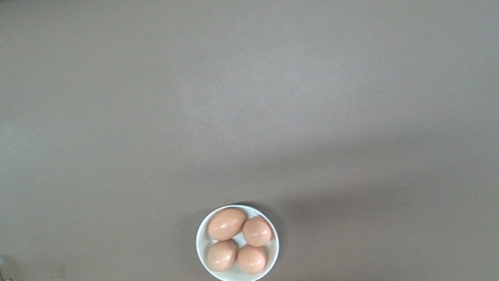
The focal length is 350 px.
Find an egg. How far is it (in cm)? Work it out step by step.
Position in the image: (226, 223)
Endpoints: (213, 237), (240, 210)
Size in the image = √((240 - 213)² + (237 - 210)²) = 38 px
Physical size ≈ 5.7 cm
Distance = focal length · physical size / size in the image = 350 · 5.7 / 38 = 52.5 cm
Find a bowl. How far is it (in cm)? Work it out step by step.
Position in the image: (234, 276)
Endpoints: (196, 244), (278, 244)
Size in the image = 278 - 196 = 82 px
Physical size ≈ 12.1 cm
Distance = focal length · physical size / size in the image = 350 · 12.1 / 82 = 51.6 cm
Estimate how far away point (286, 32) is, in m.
0.482
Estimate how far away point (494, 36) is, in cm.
46.3
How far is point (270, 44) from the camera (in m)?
0.487
